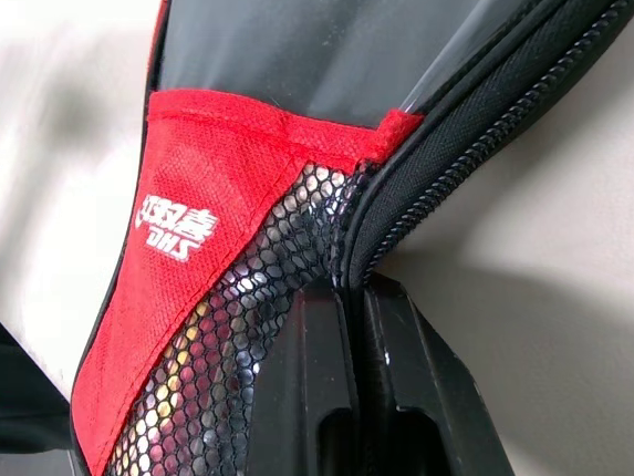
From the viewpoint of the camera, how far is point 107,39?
0.266m

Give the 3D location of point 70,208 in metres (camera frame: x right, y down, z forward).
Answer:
(-0.142, -0.017, 0.246)

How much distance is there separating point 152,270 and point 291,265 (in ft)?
0.141

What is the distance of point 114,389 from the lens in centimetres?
11.5

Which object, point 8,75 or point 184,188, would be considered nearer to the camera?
point 184,188

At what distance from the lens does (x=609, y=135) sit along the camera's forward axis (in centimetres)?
9.1

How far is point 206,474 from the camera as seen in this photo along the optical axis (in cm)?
9.2

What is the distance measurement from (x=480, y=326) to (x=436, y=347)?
0.109 feet

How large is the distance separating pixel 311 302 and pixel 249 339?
0.025 meters

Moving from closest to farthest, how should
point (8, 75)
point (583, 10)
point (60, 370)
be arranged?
point (583, 10)
point (60, 370)
point (8, 75)

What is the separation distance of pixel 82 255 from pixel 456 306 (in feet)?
0.654

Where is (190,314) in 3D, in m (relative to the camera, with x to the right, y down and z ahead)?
(-0.031, 0.019, 0.104)

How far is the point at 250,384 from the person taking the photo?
0.313 ft

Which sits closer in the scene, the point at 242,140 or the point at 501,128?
the point at 501,128

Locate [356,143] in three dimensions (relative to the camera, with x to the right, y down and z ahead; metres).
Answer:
(0.008, -0.020, 0.092)

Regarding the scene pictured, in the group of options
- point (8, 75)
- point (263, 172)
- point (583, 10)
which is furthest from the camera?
point (8, 75)

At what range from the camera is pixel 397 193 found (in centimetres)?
8.0

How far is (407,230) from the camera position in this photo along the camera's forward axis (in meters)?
0.084

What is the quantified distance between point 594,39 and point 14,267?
0.317 m

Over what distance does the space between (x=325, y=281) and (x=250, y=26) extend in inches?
3.22

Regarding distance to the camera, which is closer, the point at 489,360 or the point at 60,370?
the point at 489,360

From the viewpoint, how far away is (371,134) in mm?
90

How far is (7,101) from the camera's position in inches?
14.21
